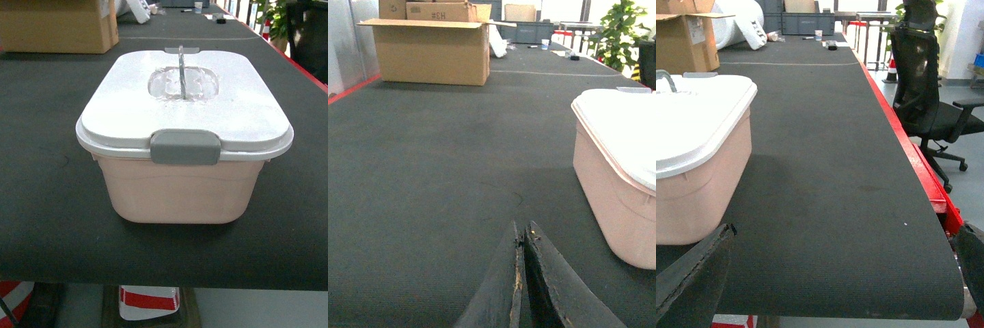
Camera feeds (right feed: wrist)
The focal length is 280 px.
- Left or right of the claw is the box at <669, 198>?
= left
